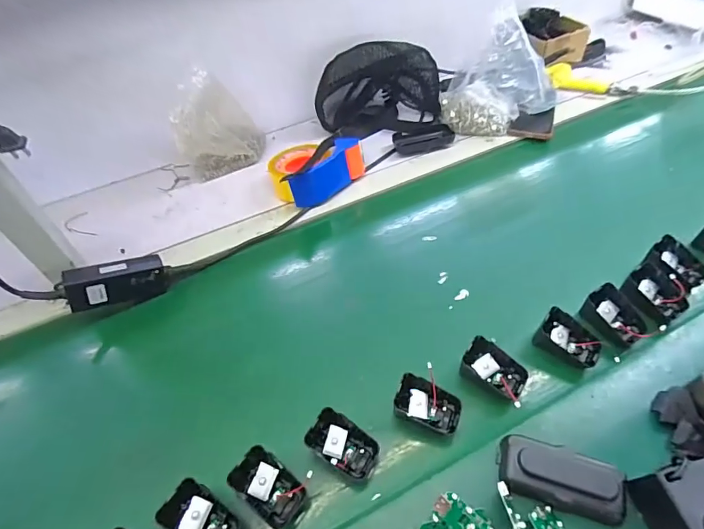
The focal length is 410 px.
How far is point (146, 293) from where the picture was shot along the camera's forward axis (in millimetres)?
583

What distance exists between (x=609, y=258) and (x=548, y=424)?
0.330 meters

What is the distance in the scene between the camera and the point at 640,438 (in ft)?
1.362

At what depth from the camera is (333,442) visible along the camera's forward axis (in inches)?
16.29

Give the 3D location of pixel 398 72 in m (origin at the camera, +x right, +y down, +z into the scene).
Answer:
(0.092, -0.384, 0.826)

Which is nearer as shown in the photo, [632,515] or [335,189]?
[632,515]

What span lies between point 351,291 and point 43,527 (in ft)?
2.232

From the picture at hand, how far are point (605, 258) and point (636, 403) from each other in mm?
275

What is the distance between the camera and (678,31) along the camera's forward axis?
3.188 ft

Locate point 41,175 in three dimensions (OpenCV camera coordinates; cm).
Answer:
(-38.1, -10.9, 50.4)

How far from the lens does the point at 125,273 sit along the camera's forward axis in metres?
0.532

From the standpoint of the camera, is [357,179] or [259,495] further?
[357,179]

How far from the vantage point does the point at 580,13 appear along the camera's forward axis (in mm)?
1388

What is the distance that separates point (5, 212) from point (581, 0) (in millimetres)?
1669

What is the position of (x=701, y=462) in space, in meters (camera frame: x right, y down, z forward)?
(0.293, 0.166, 0.345)

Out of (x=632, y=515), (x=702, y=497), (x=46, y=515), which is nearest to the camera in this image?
(x=702, y=497)

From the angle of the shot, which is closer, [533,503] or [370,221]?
[533,503]

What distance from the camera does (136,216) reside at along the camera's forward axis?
0.688 metres

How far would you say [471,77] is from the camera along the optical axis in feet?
2.484

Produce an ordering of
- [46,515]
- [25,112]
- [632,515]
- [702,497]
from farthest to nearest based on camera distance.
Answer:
1. [46,515]
2. [25,112]
3. [632,515]
4. [702,497]

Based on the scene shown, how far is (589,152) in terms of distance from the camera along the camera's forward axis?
69.9 cm

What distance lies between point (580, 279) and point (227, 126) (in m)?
0.641

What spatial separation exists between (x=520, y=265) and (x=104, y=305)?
62.6 cm
